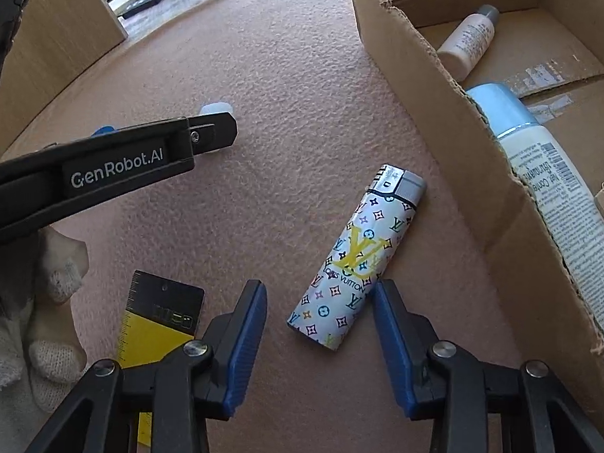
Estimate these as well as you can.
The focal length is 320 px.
Would the NumPy slice img[:, :img.shape[1] // 2] include the part of the cardboard box at 497,169?
=> No
Hauling the black-and-yellow card at 158,323 over to the small bottle at 469,38, which side of the black-and-yellow card at 158,323 is the trailing side, left or right?
=> Left
Trimming the picture strip by strip from its top, does the small bottle at 469,38 survive longer than the patterned lighter?
=> No
To make the small bottle at 469,38 as far from the camera as the large white bottle at 569,220, which way would the small bottle at 469,38 need to move, toward the camera or away from the camera?
=> Toward the camera
After a horizontal flip of the picture, which one should I tell a viewer is the rightmost, the patterned lighter or the large white bottle at 569,220?
=> The patterned lighter
If I want to set a napkin beside the patterned lighter on the side away from the black-and-yellow card at 158,323, which side of the patterned lighter is that in the image, right or left?
=> Right
